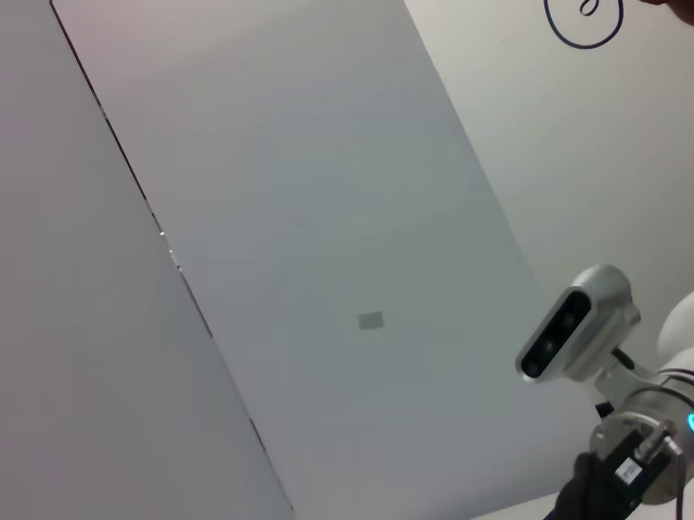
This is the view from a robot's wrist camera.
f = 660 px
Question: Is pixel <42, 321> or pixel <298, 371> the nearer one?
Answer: pixel <42, 321>

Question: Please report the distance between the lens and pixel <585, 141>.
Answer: 36.4 in

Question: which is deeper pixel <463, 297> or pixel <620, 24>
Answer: pixel <620, 24>

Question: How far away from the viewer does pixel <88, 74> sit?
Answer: 33.6 in

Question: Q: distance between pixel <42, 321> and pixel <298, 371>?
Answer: 13.3 in

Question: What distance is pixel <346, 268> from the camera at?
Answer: 32.1 in

